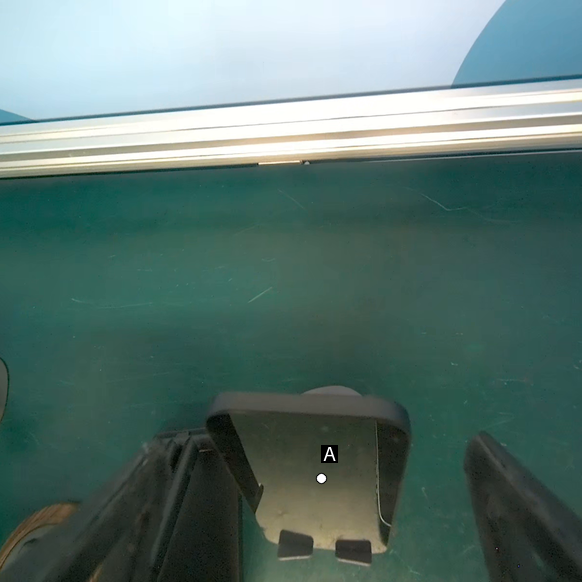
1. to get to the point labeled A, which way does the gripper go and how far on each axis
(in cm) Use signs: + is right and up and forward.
(+0.6, -4.5, +2.1)
